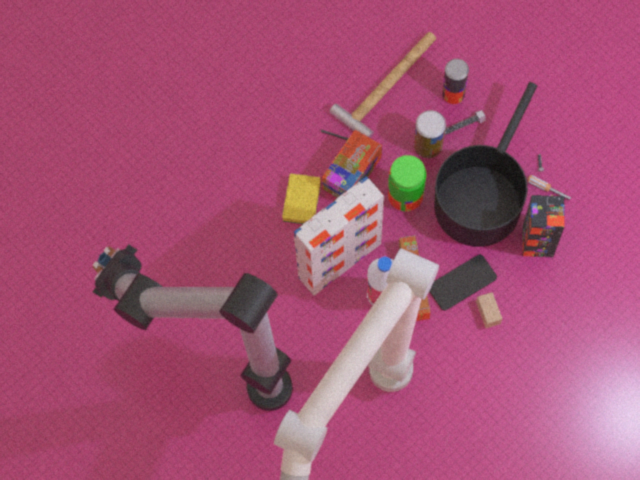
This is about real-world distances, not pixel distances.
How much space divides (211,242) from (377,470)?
628 mm

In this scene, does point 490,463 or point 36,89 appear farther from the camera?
point 36,89

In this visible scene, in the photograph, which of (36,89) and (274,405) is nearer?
(274,405)

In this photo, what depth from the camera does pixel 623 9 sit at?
11.625 feet

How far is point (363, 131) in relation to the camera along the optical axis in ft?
11.22

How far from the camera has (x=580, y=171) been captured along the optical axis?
340.3cm

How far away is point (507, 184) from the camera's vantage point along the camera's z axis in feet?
11.13

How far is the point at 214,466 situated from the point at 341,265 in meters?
0.51

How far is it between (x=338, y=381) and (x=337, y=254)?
439 millimetres

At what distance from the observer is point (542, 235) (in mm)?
3207

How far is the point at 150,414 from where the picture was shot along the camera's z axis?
3.23 metres

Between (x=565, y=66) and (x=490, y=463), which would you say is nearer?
(x=490, y=463)

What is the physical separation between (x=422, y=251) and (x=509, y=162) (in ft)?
0.90

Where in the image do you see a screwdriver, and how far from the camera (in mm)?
(545, 186), 3373 mm

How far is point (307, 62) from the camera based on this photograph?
11.522 ft

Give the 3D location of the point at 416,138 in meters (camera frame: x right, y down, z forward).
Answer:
(0.215, -0.226, 3.360)

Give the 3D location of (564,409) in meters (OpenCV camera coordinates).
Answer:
(0.520, 0.360, 3.214)

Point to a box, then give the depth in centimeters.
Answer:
(339, 235), 309.4 centimeters

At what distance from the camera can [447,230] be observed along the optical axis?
3.33 meters
